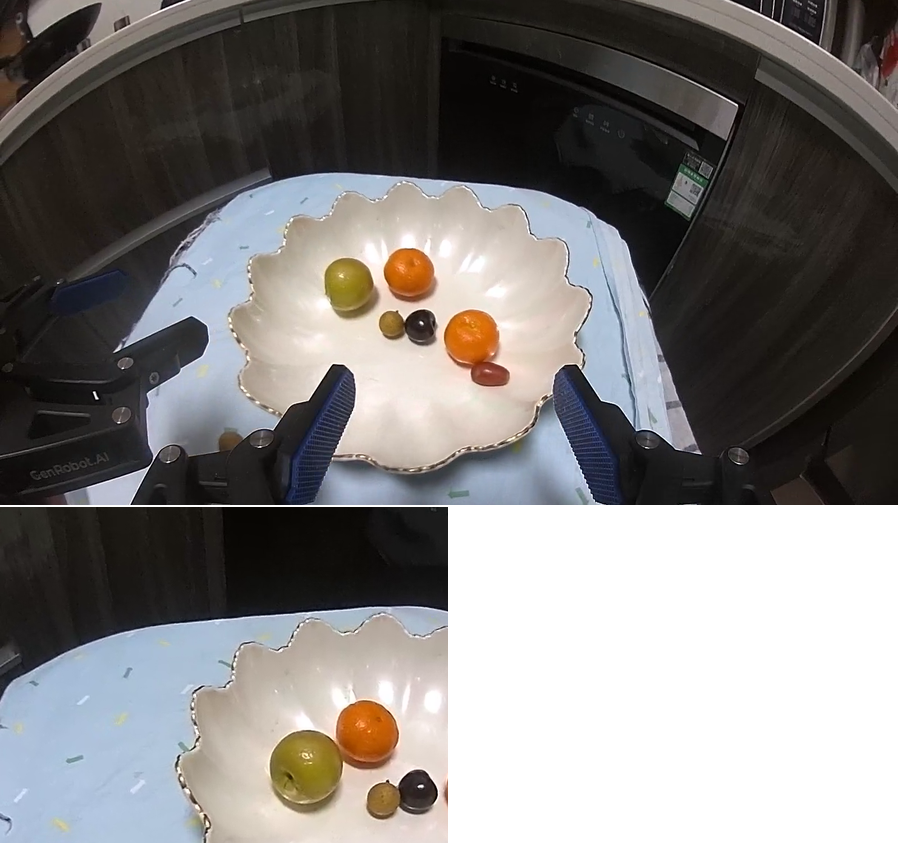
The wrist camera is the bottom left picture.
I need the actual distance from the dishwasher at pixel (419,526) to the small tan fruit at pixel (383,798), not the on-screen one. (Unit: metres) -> About 0.412 m
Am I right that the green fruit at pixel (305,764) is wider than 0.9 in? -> Yes
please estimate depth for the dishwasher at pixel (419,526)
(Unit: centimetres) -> About 52.4 cm
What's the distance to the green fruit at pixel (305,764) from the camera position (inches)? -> About 11.1 in
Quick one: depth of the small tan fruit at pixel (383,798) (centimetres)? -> About 28.7 cm
